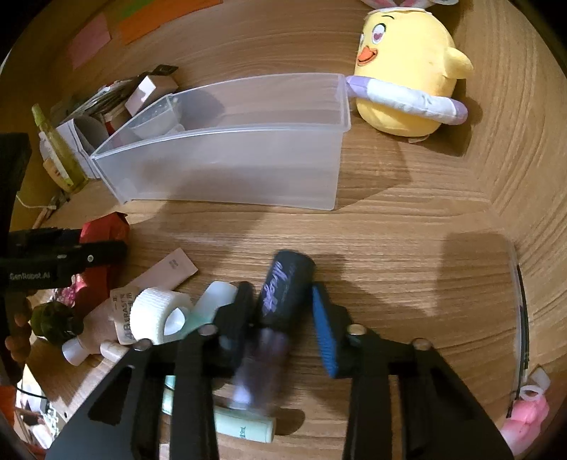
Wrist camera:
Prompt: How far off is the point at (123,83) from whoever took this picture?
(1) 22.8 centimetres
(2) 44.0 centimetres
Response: 1

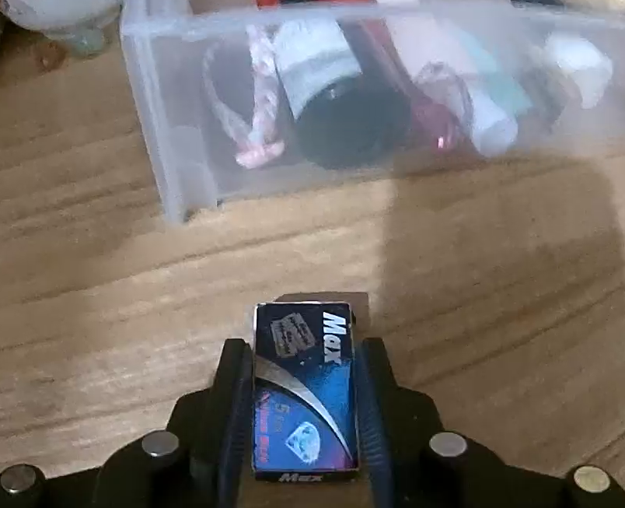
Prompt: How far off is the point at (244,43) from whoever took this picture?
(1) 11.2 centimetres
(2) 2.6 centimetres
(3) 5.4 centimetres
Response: 1

